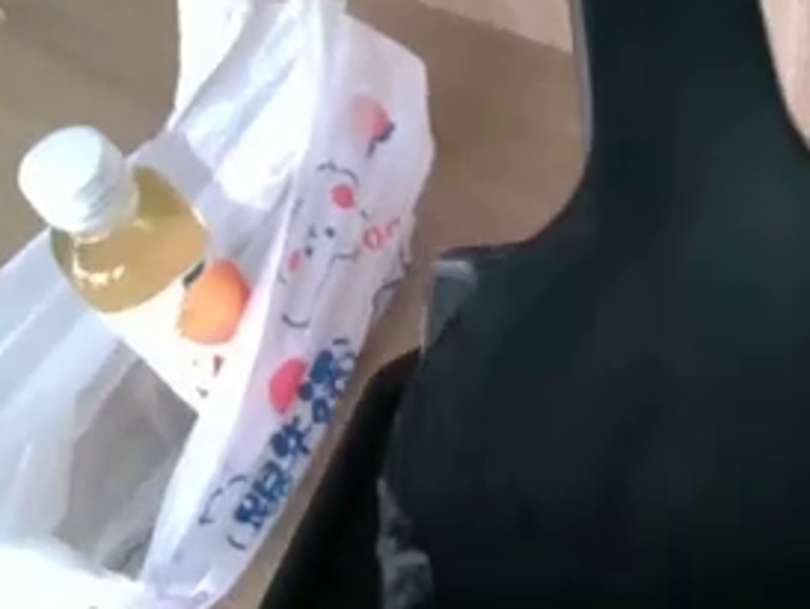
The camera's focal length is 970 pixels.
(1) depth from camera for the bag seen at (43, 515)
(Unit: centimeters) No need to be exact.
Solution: Around 47 centimeters
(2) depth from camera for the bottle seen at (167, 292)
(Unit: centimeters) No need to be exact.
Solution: Around 40 centimeters
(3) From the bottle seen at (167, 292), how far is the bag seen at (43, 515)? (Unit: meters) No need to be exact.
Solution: Around 0.15 meters
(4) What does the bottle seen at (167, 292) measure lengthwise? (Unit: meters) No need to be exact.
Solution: Around 0.11 meters
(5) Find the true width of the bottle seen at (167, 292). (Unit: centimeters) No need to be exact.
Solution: Around 6 centimeters
